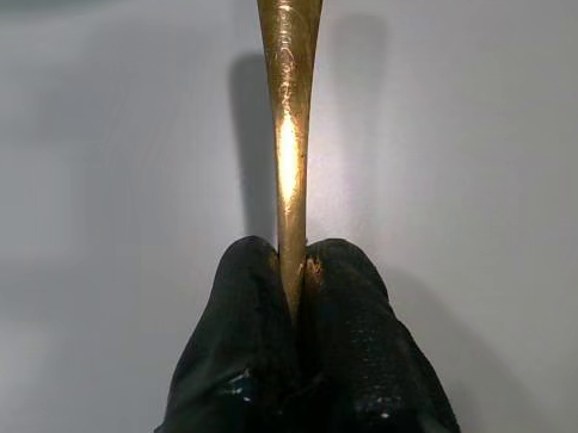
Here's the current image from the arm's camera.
Looking at the spot at <401, 240> and the gold spoon at <288, 96>, what sits nearer the lens is the gold spoon at <288, 96>.
The depth of the spot at <204, 1> is 13.2 cm.
The straight-line distance between the spot at <23, 10> and the gold spoon at <288, 96> is 8.6 cm.
